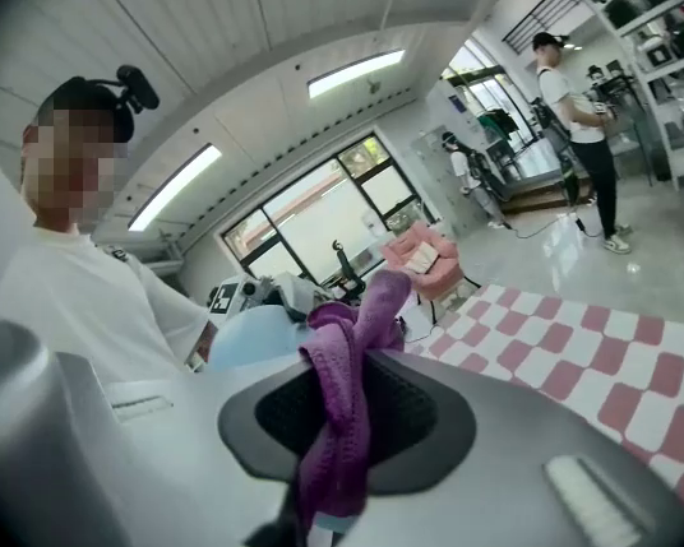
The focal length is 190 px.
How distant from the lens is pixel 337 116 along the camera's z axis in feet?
8.619

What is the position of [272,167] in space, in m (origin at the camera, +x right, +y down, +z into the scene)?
(-1.197, -1.765, 2.891)

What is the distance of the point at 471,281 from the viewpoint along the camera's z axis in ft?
5.647

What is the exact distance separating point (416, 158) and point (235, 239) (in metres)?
3.525

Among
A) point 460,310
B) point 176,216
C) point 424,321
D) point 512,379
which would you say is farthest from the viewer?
point 176,216

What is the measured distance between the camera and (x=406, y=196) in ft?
11.192

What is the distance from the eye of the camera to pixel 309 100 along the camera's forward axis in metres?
1.916

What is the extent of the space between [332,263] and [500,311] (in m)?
3.114

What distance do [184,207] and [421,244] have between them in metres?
3.326

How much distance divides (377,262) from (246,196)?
2.602 m

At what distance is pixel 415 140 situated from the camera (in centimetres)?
257.9

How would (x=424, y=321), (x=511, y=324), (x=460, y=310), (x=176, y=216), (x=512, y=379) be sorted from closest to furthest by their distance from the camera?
(x=512, y=379) < (x=511, y=324) < (x=460, y=310) < (x=424, y=321) < (x=176, y=216)

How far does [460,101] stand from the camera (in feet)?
9.072

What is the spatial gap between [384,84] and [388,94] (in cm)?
43.0

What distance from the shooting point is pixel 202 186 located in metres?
2.231

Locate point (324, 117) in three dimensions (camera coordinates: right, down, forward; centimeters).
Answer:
(-30.0, -242.8, 247.5)

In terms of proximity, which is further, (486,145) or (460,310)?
(486,145)

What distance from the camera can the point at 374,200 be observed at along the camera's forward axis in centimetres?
340.3

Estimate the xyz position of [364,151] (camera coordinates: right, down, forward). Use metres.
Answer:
(0.413, -2.345, 3.255)

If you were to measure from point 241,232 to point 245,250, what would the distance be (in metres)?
0.344

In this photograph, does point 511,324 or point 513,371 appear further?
point 511,324

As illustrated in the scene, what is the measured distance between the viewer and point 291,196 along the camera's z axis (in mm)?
3338

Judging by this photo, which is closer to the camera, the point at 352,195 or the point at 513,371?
the point at 513,371
